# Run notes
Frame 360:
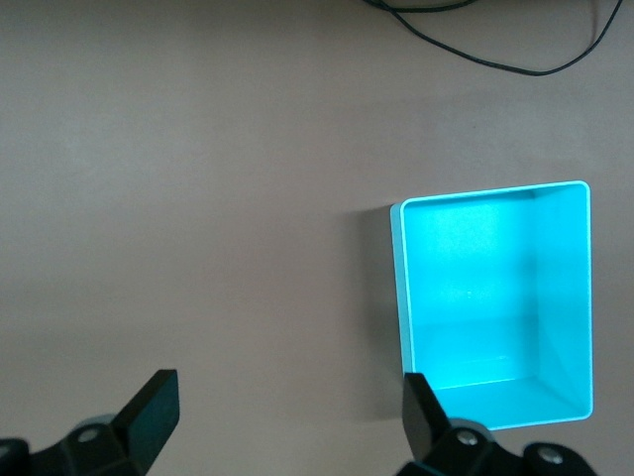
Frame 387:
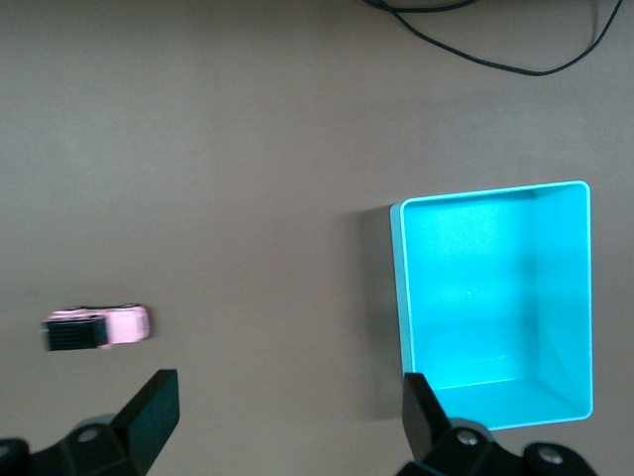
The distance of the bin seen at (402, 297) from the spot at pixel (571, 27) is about forty-six centimetres.
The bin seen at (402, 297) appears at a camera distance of fifty-two centimetres.
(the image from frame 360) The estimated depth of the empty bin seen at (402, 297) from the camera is fifty-two centimetres.
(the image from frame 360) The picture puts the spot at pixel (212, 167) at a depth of fifty-five centimetres.
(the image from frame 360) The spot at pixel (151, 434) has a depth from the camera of thirteen centimetres.
